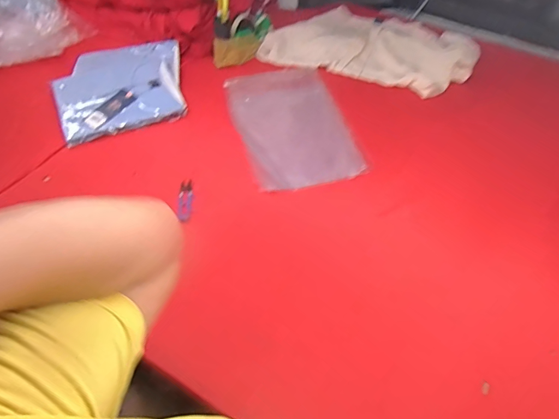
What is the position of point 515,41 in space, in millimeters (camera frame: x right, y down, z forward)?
(816, -583, 1319)

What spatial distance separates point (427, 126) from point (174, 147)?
560mm

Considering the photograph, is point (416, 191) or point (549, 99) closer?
point (416, 191)

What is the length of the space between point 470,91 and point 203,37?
711mm

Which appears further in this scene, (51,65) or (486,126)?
(51,65)

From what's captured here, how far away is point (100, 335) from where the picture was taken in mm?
257

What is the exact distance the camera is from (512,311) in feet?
2.12

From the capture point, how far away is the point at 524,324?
2.075 feet

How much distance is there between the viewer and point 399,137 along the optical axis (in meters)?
0.84

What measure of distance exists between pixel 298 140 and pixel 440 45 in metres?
0.56

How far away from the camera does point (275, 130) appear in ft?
2.85

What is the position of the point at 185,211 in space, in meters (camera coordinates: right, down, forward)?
(-0.173, 0.004, 0.740)

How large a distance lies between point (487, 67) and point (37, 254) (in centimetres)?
114.4

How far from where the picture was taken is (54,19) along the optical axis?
1161mm

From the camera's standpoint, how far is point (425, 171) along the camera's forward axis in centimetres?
77.8

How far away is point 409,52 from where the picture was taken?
40.57 inches

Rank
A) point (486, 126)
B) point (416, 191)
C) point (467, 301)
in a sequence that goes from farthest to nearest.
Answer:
point (486, 126) → point (416, 191) → point (467, 301)

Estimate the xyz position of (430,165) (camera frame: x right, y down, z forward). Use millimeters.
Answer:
(311, -90, 791)

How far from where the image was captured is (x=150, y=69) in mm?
990

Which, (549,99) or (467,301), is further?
(549,99)

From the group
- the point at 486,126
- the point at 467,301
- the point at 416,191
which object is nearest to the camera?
the point at 467,301

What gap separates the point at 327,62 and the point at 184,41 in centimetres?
38.2

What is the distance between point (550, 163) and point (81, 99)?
1061 millimetres
